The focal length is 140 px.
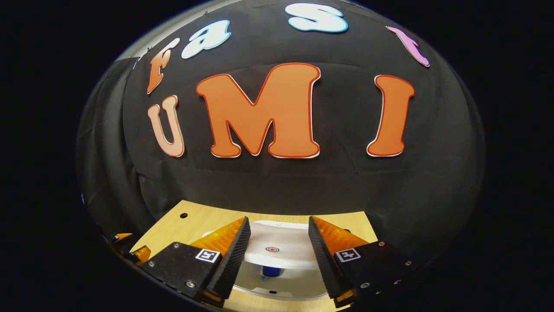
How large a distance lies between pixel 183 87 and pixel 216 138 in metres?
0.244

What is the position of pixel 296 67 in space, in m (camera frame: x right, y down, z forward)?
(0.045, -0.251, 0.265)

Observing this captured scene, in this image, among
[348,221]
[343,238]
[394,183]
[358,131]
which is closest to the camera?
[343,238]

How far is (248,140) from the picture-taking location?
1.264 ft

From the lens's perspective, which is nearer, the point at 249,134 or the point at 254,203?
the point at 249,134

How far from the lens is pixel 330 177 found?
0.422 m

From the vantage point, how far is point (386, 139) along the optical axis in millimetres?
319

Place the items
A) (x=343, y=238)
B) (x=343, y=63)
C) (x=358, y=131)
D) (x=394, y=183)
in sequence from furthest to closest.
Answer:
(x=394, y=183), (x=358, y=131), (x=343, y=63), (x=343, y=238)

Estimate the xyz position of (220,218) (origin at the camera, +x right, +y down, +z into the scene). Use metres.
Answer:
(-0.287, 0.336, 0.597)

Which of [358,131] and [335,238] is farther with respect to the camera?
[358,131]

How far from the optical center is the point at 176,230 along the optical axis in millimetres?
483

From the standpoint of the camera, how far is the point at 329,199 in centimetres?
48.1

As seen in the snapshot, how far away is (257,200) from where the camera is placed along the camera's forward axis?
1.762ft

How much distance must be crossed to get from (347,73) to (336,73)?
0.033 metres

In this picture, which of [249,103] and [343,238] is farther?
[249,103]

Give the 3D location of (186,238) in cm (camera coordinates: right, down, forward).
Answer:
(-44.5, 43.6, 45.7)

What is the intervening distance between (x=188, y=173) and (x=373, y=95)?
751mm

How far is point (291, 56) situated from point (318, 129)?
23.2 cm

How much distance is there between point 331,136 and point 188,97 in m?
0.460

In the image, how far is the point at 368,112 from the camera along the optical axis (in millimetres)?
293

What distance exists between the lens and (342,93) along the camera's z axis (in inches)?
11.14

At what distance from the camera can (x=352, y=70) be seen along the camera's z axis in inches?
9.58

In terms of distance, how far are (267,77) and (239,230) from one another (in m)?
0.351
